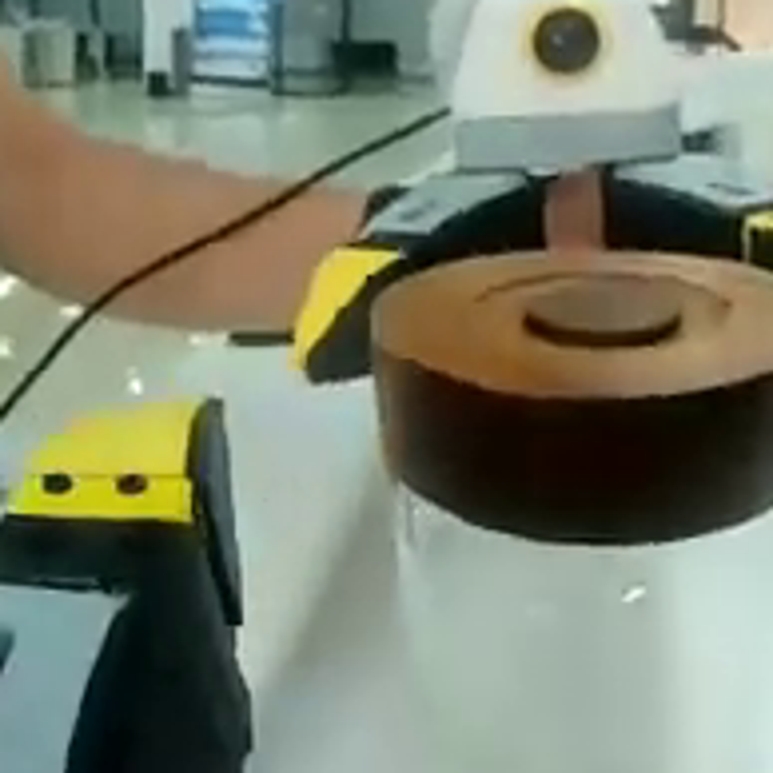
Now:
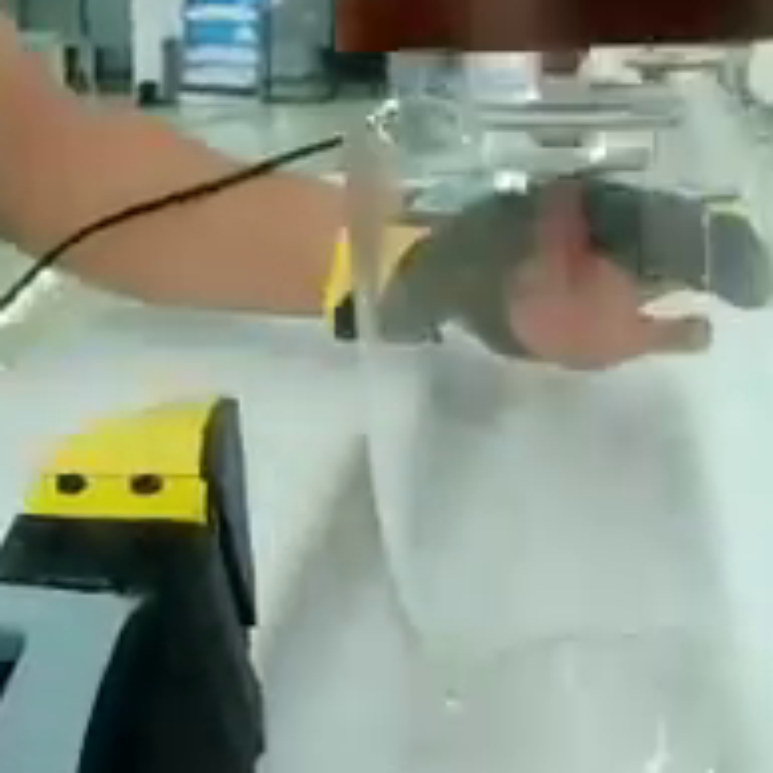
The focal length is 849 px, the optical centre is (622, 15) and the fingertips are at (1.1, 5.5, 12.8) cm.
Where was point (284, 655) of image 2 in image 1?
[289, 708]
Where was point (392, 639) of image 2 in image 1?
[402, 705]
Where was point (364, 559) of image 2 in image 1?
[373, 621]
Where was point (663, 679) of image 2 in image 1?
[669, 737]
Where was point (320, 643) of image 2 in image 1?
[327, 707]
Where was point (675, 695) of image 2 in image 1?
[680, 755]
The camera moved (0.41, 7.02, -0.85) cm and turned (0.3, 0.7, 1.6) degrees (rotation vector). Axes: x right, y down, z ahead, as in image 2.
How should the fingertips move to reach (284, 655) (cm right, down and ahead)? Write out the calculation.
In image 1: (289, 708)
Lens distortion: too large to triangulate
Depth by eye ≈ 15.5 cm
Right of the camera ≈ -8.5 cm
Down from the camera ≈ 16.1 cm
From the fingertips = (right, down, depth) - fingertips = (-8.5, 16.1, 15.5) - (1.1, 5.5, 12.8) = (-9.6, 10.6, 2.7) cm
Is that point where the fingertips would close? no
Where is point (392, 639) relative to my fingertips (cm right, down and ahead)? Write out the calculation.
In image 1: (402, 705)
Lens distortion: too large to triangulate
Depth by eye ≈ 16.9 cm
Right of the camera ≈ -5.9 cm
Down from the camera ≈ 16.1 cm
From the fingertips = (right, down, depth) - fingertips = (-5.9, 16.1, 16.9) - (1.1, 5.5, 12.8) = (-7.0, 10.6, 4.1) cm
Is that point where the fingertips would close? no
